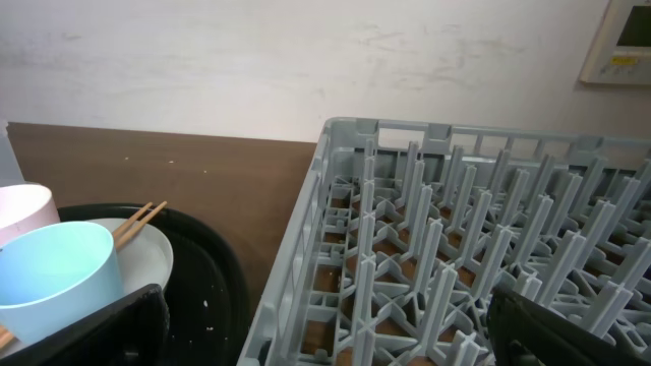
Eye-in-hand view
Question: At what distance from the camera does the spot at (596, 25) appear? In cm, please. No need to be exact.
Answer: 49

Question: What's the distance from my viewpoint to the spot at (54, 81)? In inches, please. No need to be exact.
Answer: 25

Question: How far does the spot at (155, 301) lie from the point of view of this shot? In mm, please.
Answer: 90

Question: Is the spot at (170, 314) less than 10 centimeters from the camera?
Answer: nope

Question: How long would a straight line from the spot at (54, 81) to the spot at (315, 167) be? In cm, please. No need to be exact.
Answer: 63

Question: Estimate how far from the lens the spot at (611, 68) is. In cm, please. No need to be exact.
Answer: 50

